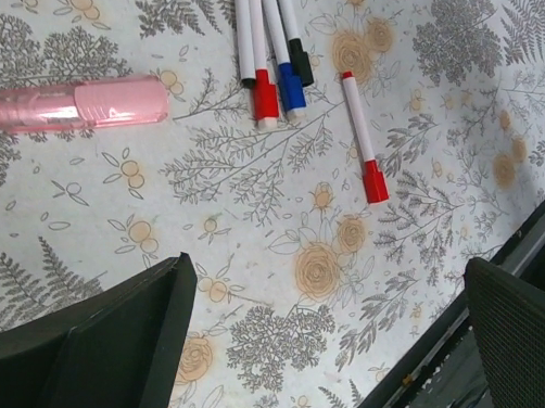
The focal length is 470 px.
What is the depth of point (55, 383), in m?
0.075
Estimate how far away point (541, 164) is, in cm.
54.5
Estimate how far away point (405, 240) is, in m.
0.399
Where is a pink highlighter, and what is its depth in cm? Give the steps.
Location: (118, 101)
Edges: (77, 83), (81, 128)
Apparent size = √((81 - 77)² + (128 - 83)²) = 45 px
Physical size ≈ 2.3 cm
Depth = focal length · physical size / apparent size = 470 · 2.3 / 45 = 24.0 cm
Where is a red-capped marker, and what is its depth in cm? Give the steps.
Location: (374, 179)
Edges: (348, 72), (379, 202)
Apparent size = √((379 - 348)² + (202 - 72)²) = 134 px
Physical size ≈ 10.4 cm
Depth = focal length · physical size / apparent size = 470 · 10.4 / 134 = 36.5 cm
